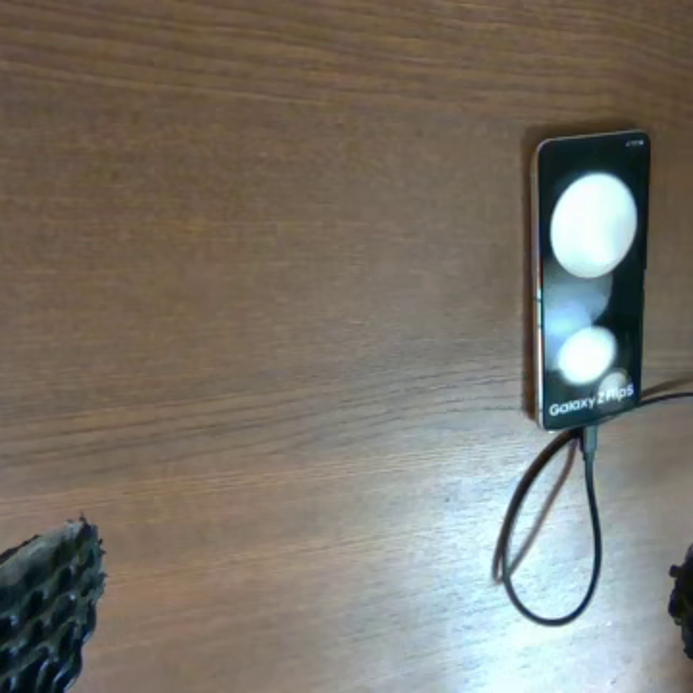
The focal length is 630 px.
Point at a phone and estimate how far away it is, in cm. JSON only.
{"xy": [590, 166], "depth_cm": 32.5}
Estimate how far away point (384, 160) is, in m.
0.295
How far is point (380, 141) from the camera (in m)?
0.291
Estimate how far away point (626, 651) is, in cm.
47.0
